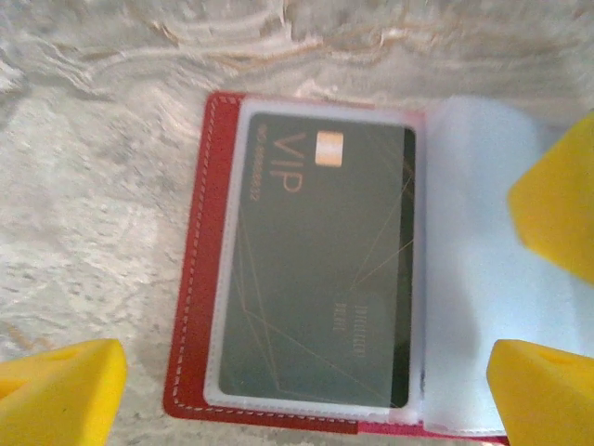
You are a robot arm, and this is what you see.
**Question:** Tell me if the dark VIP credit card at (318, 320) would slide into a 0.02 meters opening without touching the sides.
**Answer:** No.

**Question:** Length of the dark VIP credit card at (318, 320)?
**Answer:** 8.5 centimeters.

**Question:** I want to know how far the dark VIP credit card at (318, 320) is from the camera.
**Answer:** 10.6 centimeters.

